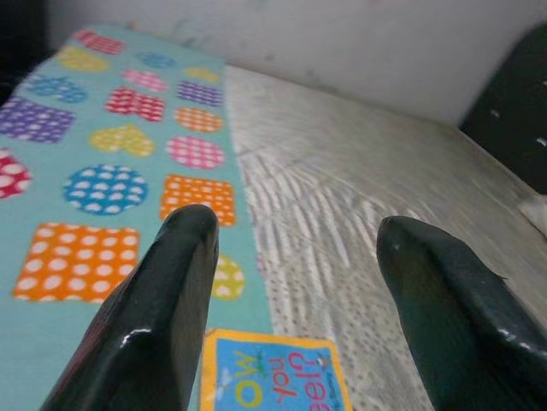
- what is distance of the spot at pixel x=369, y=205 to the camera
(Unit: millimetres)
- 840 mm
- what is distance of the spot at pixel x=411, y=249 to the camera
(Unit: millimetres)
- 83 mm
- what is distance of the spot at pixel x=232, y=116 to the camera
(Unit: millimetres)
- 985 mm
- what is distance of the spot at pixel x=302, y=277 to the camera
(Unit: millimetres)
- 578 mm
